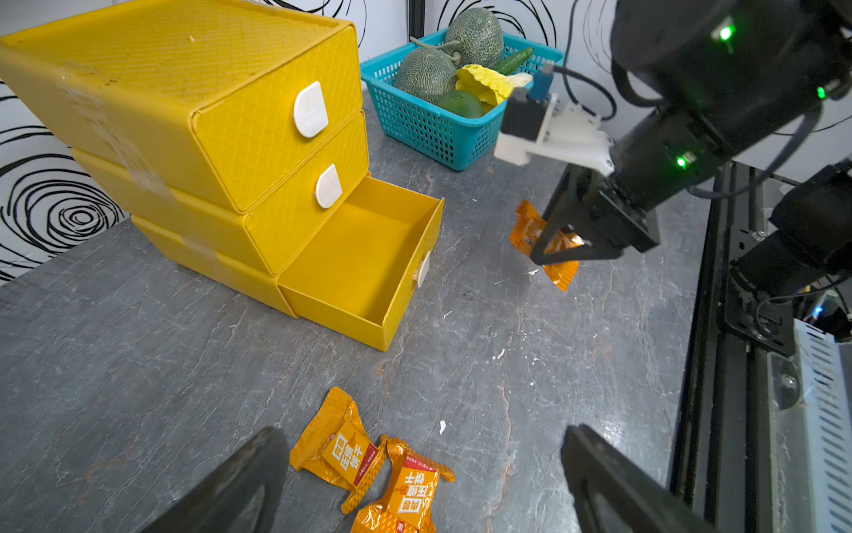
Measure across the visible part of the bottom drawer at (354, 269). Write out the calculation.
Actual size: about 19.3 cm
Edge pixels: (326, 326), (397, 187)
Apparent size = sqrt((397 - 326)^2 + (326 - 187)^2) = 156 px
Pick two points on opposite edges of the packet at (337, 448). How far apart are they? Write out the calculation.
Actual size: about 7.8 cm
Edge pixels: (306, 427), (377, 475)
Apparent size = sqrt((377 - 306)^2 + (475 - 427)^2) = 86 px
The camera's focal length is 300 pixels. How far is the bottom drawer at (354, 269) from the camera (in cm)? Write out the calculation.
Distance from the camera = focal length * actual size / apparent size = 300 * 19.3 / 156 = 37.1 cm
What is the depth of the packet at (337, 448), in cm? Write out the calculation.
Distance from the camera = focal length * actual size / apparent size = 300 * 7.8 / 86 = 27.2 cm
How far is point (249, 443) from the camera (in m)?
0.082
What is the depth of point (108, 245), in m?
0.400
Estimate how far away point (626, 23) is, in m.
0.160
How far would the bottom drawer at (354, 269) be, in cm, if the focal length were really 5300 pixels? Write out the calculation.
Distance from the camera = focal length * actual size / apparent size = 5300 * 19.3 / 156 = 655.7 cm
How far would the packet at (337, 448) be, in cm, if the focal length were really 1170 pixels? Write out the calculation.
Distance from the camera = focal length * actual size / apparent size = 1170 * 7.8 / 86 = 106.1 cm
